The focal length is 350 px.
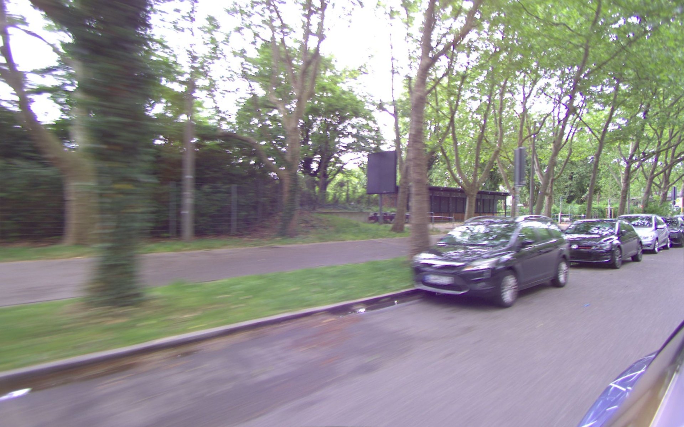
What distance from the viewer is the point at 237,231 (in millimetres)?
15926

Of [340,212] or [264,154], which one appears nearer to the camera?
[264,154]

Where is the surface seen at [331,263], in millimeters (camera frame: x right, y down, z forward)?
(-169, 1447, 9908)

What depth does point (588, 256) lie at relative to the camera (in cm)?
1043

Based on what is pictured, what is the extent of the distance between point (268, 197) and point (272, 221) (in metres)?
1.22

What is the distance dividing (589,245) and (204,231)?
1397 centimetres

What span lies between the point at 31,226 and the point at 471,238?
13.7 metres

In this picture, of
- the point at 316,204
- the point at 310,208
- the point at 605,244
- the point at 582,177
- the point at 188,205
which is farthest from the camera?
the point at 582,177

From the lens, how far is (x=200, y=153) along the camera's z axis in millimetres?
16822

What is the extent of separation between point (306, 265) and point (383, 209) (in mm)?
20387

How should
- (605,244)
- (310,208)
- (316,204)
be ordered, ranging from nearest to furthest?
(605,244) → (310,208) → (316,204)

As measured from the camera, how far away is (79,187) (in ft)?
15.5

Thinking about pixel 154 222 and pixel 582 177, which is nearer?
pixel 154 222

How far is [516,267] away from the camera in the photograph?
6258 millimetres

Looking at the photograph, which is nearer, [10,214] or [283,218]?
[10,214]

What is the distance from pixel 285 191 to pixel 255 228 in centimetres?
314

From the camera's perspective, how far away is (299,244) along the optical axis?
13.2 metres

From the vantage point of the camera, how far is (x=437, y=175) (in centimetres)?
4390

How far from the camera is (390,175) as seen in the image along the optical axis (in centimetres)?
2381

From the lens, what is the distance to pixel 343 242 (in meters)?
14.4

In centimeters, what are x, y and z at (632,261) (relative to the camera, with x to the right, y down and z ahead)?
(961, 163, 1153)

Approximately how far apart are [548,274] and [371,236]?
1014cm

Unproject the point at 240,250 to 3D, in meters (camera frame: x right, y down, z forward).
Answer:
(-3.15, 1.28, 11.48)
